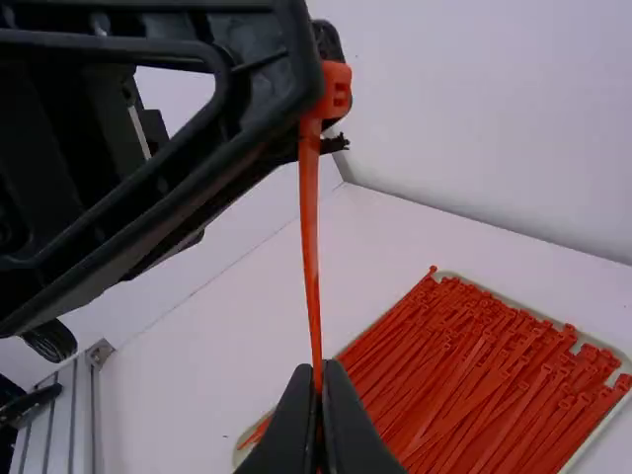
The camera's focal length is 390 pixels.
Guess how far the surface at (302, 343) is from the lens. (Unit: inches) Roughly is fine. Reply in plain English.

The camera sees the surface at (302, 343) at a depth of 22 in.

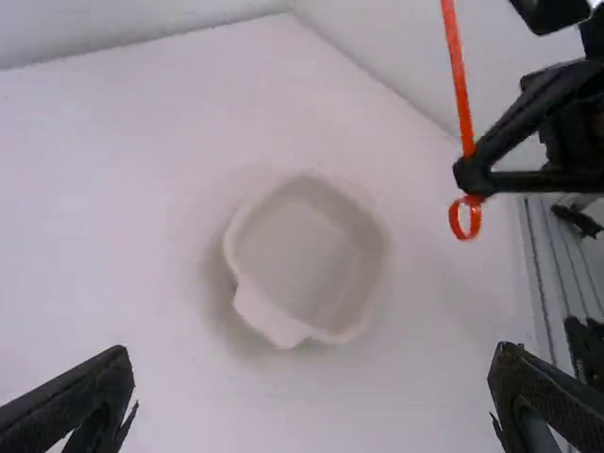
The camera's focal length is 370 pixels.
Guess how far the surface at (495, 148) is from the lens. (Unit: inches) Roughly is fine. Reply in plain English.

The camera sees the surface at (495, 148) at a depth of 7 in.

